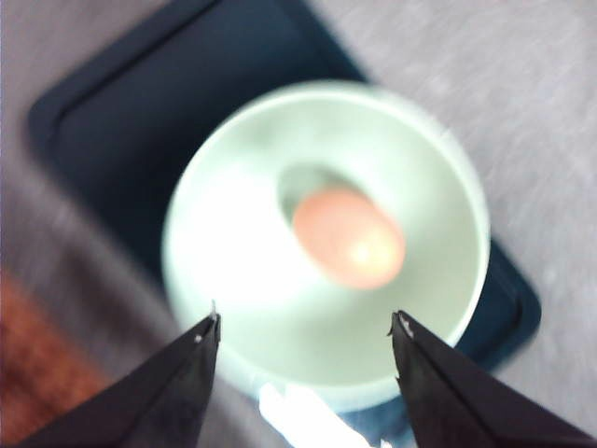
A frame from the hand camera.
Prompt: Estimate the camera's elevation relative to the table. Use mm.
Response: about 233 millimeters

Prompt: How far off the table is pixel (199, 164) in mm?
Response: about 56 millimeters

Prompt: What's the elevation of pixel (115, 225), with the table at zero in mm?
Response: about 0 millimeters

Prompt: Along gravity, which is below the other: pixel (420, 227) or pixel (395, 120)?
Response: pixel (420, 227)

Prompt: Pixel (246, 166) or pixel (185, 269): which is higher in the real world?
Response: pixel (185, 269)

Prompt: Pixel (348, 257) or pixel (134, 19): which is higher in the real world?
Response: pixel (348, 257)

